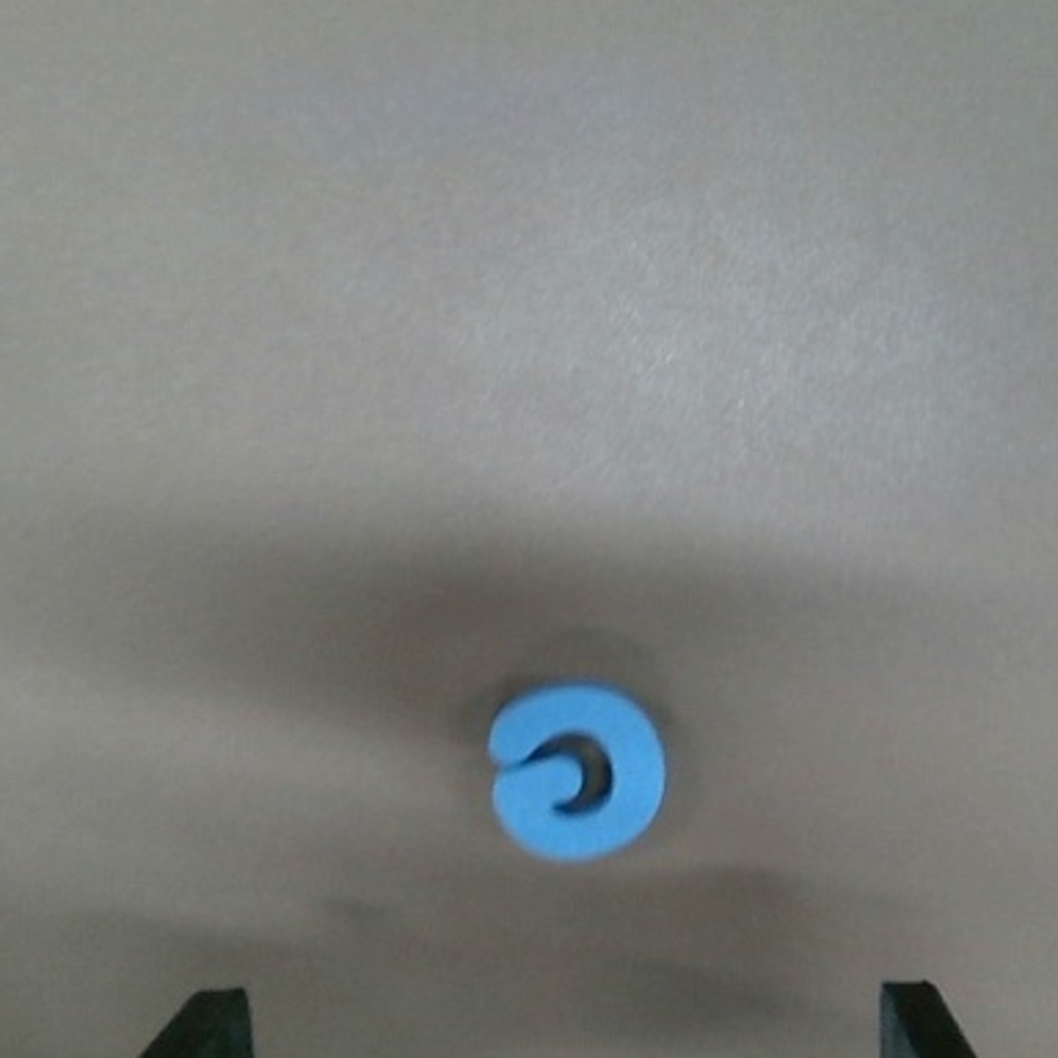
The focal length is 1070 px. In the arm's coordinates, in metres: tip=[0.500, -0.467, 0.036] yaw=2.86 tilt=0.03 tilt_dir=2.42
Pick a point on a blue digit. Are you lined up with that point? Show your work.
Blue digit: pixel (544, 808)
Where the gripper would land: (577, 881)
Gap right in the picture ≈ -0.005 m
Gap up in the picture ≈ 0.018 m
Picture right, in the arm's axes = (cos(yaw), sin(yaw)) = (cos(2.86), sin(2.86)) = (-0.961, 0.278)
Picture up, in the arm's axes = (-sin(yaw), cos(yaw)) = (-0.278, -0.961)
Move = gap right × picture right + gap up × picture up = -0.005 × (-0.961, 0.278) + 0.018 × (-0.278, -0.961) = (0.000, -0.019) m
Target = tip + move = (0.500, -0.467) + (0.000, -0.019) = (0.500, -0.486) m
Distance to move = √(0.000² + (-0.019)²) = 0.019 m
Lined up (within 0.02 m)? 0.019 < 0.02, so yes
